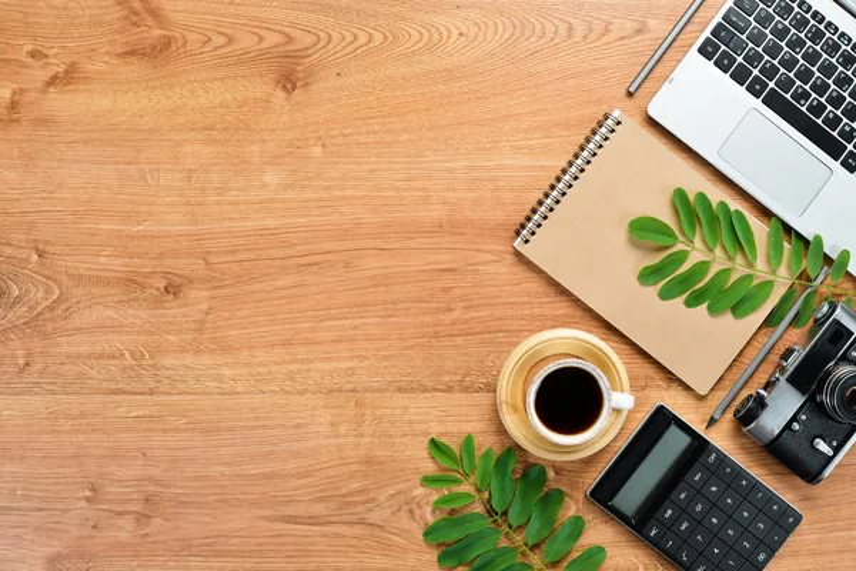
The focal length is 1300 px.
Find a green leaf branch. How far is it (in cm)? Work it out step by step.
Location: (734, 264)
Edge pixels: (631, 233), (853, 293)
Size in the image = sqrt((853 - 631)^2 + (293 - 233)^2) = 230 px
Actual size ≈ 20.3 cm
Distance from the camera = focal length * actual size / size in the image = 1300 * 20.3 / 230 = 114.7 cm
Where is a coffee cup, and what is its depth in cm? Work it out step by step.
Location: (572, 401)
Edge pixels: (527, 406), (632, 396)
Size in the image = sqrt((632 - 527)^2 + (406 - 396)^2) = 105 px
Actual size ≈ 9.2 cm
Distance from the camera = focal length * actual size / size in the image = 1300 * 9.2 / 105 = 113.9 cm
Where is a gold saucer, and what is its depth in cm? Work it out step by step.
Location: (534, 364)
Edge pixels: (518, 443), (591, 334)
Size in the image = sqrt((591 - 518)^2 + (443 - 334)^2) = 131 px
Actual size ≈ 11.5 cm
Distance from the camera = focal length * actual size / size in the image = 1300 * 11.5 / 131 = 114.1 cm
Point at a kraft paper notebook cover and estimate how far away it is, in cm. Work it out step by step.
Location: (617, 257)
Edge pixels: (574, 157), (716, 380)
Size in the image = sqrt((716 - 574)^2 + (380 - 157)^2) = 264 px
Actual size ≈ 23.5 cm
Distance from the camera = focal length * actual size / size in the image = 1300 * 23.5 / 264 = 115.7 cm
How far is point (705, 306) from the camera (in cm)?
115.9
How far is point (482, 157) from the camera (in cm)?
117.4
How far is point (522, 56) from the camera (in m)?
1.176
